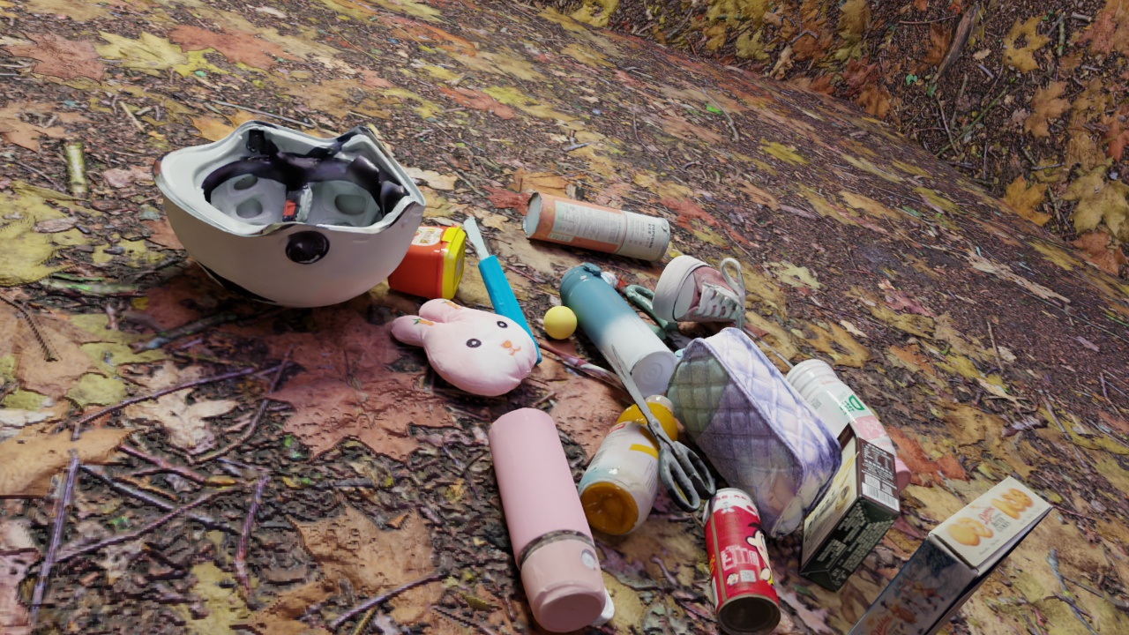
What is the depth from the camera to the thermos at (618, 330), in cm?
96.9
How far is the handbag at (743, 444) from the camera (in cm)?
82.0
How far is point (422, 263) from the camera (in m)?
0.917
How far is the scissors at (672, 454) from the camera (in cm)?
75.7
